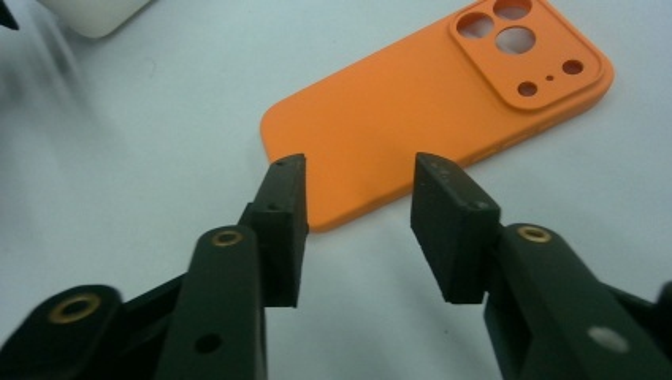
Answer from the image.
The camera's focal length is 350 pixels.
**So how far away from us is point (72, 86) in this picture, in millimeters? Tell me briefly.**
The z-distance from the camera to point (72, 86) is 258 millimeters.

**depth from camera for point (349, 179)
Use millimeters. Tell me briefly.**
Point (349, 179) has a depth from the camera of 152 millimeters.

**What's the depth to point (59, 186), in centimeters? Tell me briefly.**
Relative to the camera, point (59, 186) sits at a depth of 22.0 centimeters.

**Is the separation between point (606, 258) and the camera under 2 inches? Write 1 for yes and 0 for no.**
0

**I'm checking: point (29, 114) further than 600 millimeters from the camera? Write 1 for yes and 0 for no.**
0

